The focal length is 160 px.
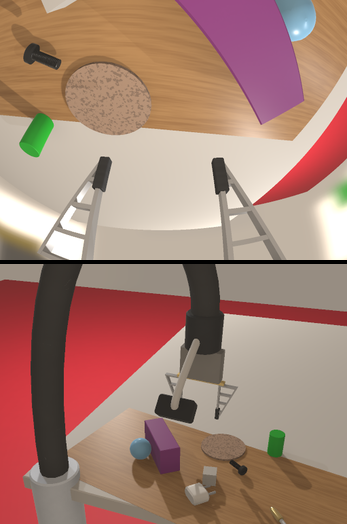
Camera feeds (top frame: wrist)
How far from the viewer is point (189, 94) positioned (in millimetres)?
151

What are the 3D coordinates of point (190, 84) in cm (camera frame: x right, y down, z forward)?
(1.5, -4.1, 14.3)

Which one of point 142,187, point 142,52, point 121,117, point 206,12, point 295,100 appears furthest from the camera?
point 142,187

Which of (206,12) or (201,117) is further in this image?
(201,117)

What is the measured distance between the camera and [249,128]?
0.19 m

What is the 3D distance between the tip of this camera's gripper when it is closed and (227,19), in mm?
93

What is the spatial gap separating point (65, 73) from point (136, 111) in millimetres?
83

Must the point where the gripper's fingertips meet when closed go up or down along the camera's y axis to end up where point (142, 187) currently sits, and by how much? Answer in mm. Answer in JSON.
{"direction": "down", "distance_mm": 96}

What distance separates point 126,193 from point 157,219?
0.32 metres

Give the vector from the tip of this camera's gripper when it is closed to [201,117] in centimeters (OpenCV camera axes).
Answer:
(3.9, -3.5, 6.4)

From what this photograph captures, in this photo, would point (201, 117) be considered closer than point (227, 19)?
No

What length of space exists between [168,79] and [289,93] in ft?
0.32

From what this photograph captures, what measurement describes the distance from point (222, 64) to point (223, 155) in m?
0.15

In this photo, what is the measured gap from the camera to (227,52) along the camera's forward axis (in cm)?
6.7

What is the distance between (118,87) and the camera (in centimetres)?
13.8

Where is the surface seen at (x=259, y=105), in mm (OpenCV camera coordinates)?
(53, -15, 92)

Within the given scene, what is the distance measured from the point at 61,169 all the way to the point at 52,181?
113mm

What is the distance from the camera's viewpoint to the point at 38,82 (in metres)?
0.13

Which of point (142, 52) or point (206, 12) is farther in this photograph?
point (142, 52)

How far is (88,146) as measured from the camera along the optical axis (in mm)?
211

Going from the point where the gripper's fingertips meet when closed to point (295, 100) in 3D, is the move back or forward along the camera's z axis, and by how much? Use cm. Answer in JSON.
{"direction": "back", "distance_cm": 2.2}

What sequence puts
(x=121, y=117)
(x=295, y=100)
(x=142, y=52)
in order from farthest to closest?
1. (x=121, y=117)
2. (x=142, y=52)
3. (x=295, y=100)

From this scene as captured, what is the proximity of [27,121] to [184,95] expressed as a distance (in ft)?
0.72

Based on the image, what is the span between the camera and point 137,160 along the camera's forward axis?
0.781ft

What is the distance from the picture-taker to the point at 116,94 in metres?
0.14

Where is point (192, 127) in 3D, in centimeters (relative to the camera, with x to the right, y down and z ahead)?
(2.2, -0.3, 18.6)

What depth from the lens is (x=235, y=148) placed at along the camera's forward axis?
0.22 m
